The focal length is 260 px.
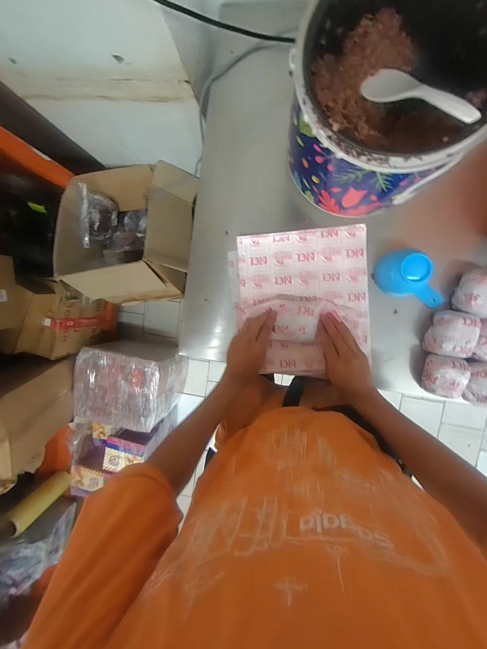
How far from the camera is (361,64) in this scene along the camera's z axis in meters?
0.372

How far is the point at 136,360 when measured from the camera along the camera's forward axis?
1.104 m

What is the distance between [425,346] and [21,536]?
1.826 m

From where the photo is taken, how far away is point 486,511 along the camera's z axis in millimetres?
313

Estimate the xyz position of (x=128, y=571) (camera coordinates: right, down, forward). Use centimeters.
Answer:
(-10.7, 23.1, 24.2)

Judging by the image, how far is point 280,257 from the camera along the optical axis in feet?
1.706

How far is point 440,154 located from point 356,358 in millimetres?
310

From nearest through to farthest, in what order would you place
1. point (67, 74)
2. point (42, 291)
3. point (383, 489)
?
point (383, 489) → point (67, 74) → point (42, 291)

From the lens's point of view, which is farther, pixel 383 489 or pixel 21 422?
pixel 21 422

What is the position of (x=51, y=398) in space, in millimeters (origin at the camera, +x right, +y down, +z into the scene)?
(-770, 297, 1038)

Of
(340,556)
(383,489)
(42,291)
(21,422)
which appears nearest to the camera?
(340,556)

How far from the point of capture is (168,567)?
9.19 inches

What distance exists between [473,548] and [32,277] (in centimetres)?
141.9

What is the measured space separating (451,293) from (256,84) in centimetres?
63.1

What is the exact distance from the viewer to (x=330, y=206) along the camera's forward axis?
0.451 meters

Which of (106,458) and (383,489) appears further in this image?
(106,458)

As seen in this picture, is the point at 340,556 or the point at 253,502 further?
the point at 253,502

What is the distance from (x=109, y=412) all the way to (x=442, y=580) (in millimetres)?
1249

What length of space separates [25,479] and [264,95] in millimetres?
1969

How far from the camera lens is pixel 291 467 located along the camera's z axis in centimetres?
33.1

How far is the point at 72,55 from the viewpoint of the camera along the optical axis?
0.511m

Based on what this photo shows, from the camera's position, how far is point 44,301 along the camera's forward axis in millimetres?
1029

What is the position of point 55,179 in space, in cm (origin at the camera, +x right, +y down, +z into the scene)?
(-64.4, -49.8, 88.7)
